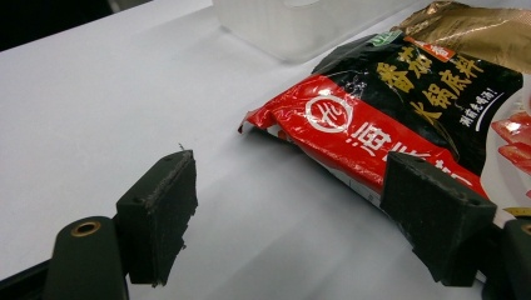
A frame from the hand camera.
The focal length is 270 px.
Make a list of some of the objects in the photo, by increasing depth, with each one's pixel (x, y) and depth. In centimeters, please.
- red hotpot seasoning packet: [371, 98]; 15.6 cm
- translucent plastic container: [289, 30]; 22.1 cm

